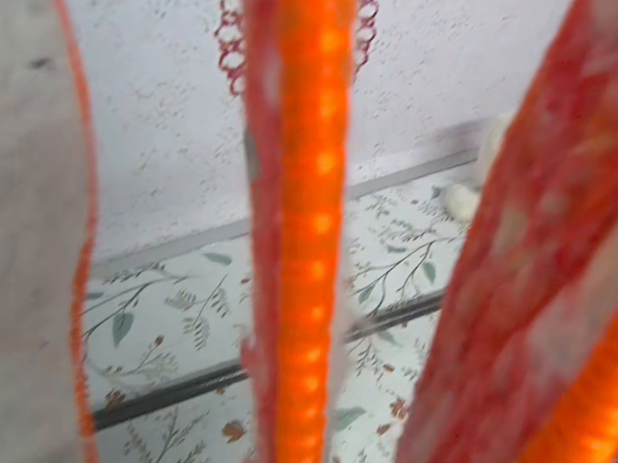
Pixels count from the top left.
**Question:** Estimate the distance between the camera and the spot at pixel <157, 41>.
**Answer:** roughly 41.8 centimetres

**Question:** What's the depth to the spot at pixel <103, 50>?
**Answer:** roughly 40.7 centimetres

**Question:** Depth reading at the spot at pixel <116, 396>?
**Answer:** roughly 39.4 centimetres

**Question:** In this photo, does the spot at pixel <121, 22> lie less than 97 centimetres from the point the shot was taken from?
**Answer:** yes

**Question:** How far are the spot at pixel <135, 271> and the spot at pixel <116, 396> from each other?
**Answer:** roughly 11.9 centimetres

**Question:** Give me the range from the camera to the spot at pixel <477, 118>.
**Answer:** roughly 62.9 centimetres

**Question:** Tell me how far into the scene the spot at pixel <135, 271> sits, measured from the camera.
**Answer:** roughly 48.2 centimetres

